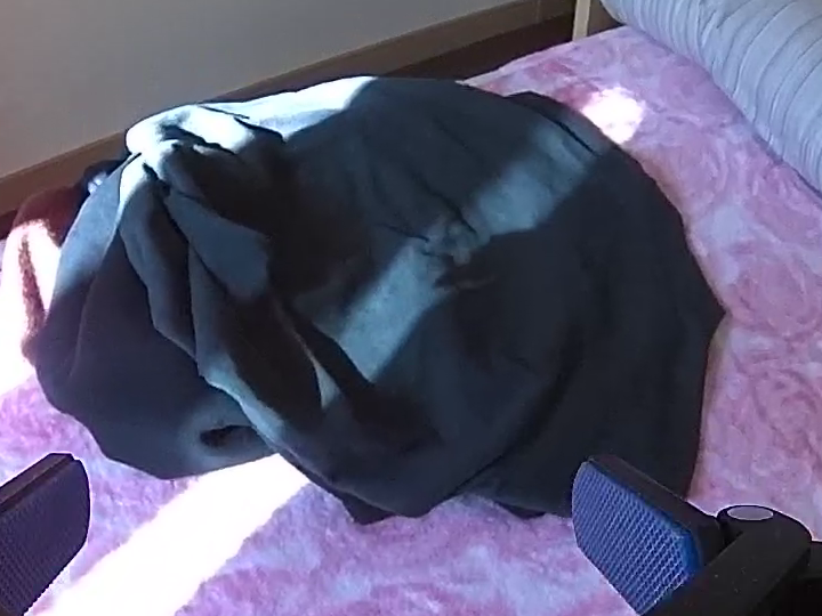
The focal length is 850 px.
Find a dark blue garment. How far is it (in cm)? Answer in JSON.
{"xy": [424, 291], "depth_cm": 61.4}
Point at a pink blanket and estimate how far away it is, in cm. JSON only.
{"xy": [240, 580], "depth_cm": 50.0}
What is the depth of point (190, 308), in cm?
55.8
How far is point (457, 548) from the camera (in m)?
0.519
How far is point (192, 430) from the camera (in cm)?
51.8
